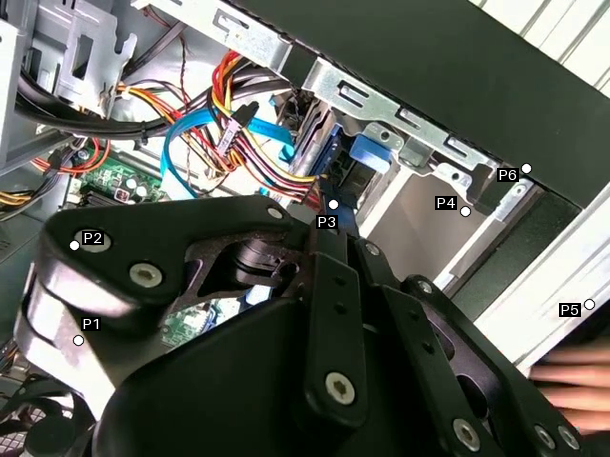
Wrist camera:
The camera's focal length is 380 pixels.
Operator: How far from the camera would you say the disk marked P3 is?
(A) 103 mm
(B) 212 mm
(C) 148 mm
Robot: (C)
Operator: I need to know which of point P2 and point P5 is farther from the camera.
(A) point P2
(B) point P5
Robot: (B)
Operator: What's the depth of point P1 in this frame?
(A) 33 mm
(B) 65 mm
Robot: (B)
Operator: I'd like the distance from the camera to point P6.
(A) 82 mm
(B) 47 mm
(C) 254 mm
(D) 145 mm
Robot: (D)
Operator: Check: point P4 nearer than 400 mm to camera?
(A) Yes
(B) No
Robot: (A)
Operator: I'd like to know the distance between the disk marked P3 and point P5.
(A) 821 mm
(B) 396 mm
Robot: (B)
